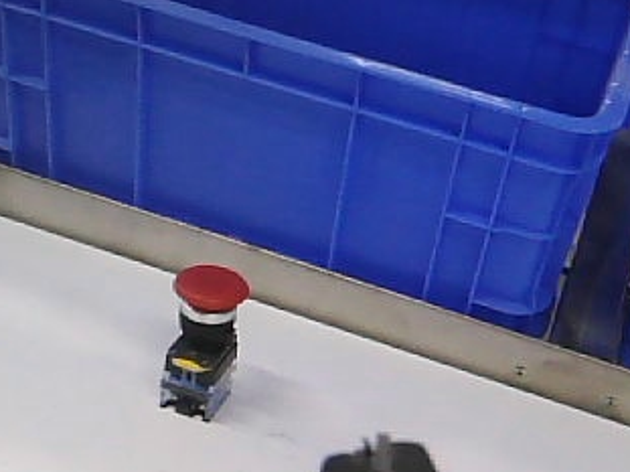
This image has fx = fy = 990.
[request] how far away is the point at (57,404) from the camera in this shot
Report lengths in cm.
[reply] 53.1 centimeters
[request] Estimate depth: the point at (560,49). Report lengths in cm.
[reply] 82.2 centimeters
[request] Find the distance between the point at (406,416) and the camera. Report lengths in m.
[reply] 0.570 meters
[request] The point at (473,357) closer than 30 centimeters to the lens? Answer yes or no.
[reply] No
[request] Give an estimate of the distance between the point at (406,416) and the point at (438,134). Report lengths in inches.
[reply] 6.4 inches
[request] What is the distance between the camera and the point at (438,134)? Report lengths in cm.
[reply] 55.9 centimeters
